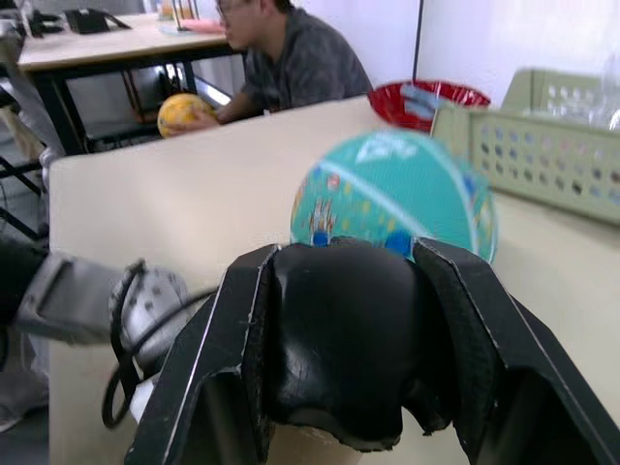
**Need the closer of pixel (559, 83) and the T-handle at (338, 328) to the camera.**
The T-handle at (338, 328)

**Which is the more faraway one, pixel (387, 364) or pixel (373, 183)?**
Pixel (373, 183)

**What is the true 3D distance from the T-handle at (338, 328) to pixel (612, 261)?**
18.6 inches

